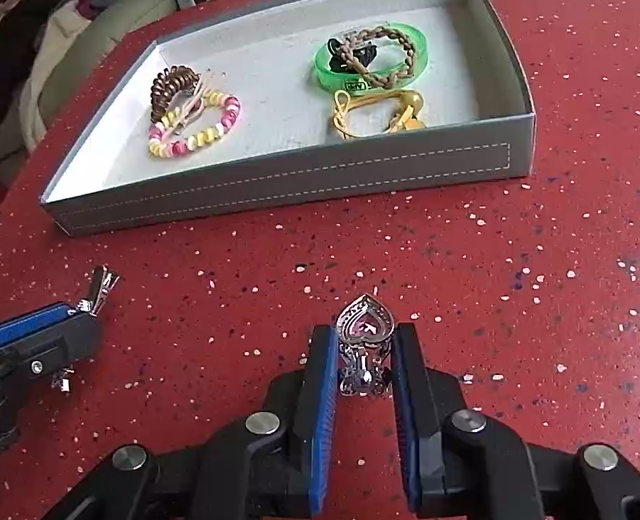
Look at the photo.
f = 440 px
<question>Camera distance of the surface at x=482, y=498 in inches?</question>
<answer>2.3 in</answer>
<question>How far does the camera sit from the surface at x=165, y=481 in inches?</question>
<answer>2.7 in</answer>
<question>From the viewpoint of this shot, is the surface at x=589, y=268 under 14 in away?</question>
<answer>Yep</answer>
<question>Looking at this photo, what's the depth of the surface at x=47, y=364 in inches?</question>
<answer>5.6 in</answer>
<question>what's the real distance the surface at x=423, y=261 to the surface at x=47, y=364
I need it in inches.</question>
<answer>6.3 in</answer>
<question>How far is the surface at x=423, y=261 from where the picture was taken in inches?</question>
<answer>7.0 in</answer>
